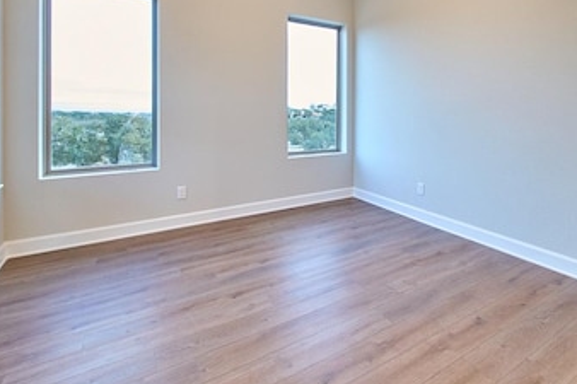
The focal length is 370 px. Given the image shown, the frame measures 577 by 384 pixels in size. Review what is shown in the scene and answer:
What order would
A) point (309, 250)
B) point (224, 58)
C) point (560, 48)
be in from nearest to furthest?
point (560, 48), point (309, 250), point (224, 58)

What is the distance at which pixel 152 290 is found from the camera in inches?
102

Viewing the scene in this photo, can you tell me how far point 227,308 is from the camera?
2.32 m

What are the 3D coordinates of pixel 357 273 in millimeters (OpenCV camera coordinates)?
(510, 526, 2620)

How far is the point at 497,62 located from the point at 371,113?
1.73 meters

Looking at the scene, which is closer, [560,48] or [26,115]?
[560,48]

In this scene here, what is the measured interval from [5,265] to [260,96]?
2376 millimetres

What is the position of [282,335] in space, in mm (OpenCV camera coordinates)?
(6, 676, 2019)

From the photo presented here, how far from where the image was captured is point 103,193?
347 centimetres

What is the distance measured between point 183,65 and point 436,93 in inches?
94.0

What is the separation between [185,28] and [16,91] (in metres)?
1.36

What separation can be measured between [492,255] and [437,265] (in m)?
0.50

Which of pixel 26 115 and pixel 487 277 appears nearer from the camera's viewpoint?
pixel 487 277

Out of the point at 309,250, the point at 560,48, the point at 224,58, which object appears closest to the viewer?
the point at 560,48

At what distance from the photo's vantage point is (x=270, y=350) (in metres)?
1.91

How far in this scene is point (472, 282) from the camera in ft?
7.82

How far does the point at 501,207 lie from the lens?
9.02ft

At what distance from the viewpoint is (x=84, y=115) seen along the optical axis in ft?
11.2

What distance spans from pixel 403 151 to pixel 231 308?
2.32m

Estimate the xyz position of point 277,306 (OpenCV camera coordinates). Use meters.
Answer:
(-0.02, 0.61, 2.29)

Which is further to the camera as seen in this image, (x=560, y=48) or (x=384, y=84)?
(x=384, y=84)

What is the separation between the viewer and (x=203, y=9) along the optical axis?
11.3 feet

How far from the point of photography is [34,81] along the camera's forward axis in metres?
3.04
